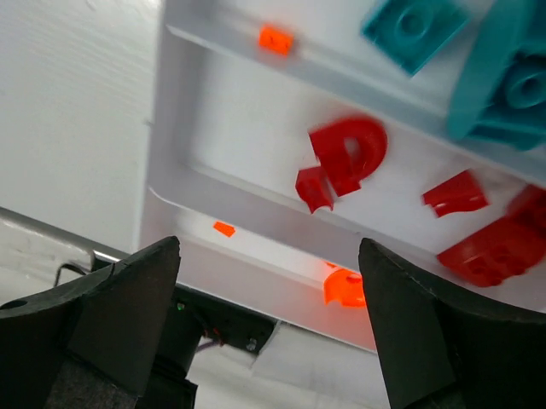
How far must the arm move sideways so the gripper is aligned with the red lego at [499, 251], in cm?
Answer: It's 14.4 cm to the right.
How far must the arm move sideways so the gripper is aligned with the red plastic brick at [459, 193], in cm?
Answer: It's 11.2 cm to the right.
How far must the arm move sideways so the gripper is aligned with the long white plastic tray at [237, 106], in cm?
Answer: It's 2.1 cm to the left.
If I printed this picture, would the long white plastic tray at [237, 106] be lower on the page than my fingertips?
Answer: No.
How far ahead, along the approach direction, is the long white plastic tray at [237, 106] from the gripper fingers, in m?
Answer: 0.090 m ahead.
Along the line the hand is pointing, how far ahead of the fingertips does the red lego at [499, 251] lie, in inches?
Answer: 1.2 in in the pointing direction.
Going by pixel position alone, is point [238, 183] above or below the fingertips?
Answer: In the picture, point [238, 183] is above the fingertips.
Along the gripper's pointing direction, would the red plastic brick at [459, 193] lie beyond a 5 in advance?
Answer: no
